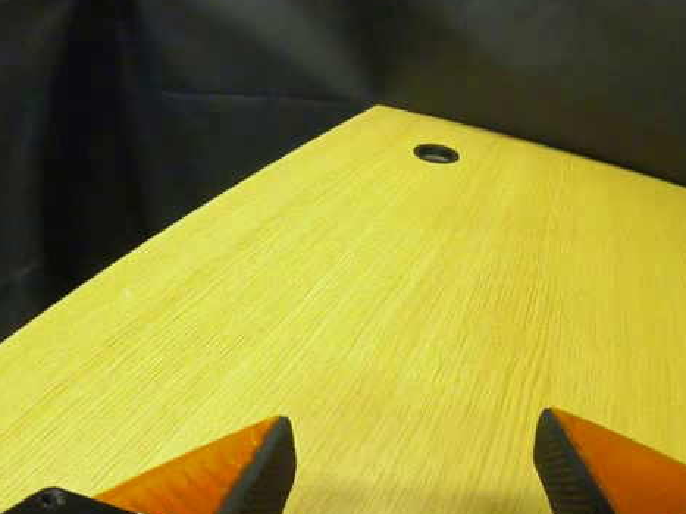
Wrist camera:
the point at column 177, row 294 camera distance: 12.0 inches.
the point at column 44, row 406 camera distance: 8.4 inches.
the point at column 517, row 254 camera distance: 14.2 inches.
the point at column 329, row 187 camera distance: 17.4 inches.
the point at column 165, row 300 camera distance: 11.7 inches.
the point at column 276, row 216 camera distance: 15.4 inches.
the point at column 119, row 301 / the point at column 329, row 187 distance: 9.1 inches.
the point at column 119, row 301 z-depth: 11.5 inches.
